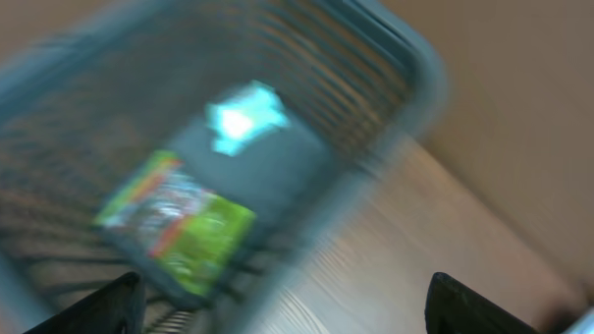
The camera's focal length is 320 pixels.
the green packet at [193, 259] side relative to gripper (left/right): left
the green packet at [193, 259] depth along approach from the jaw tips: 29.4 centimetres
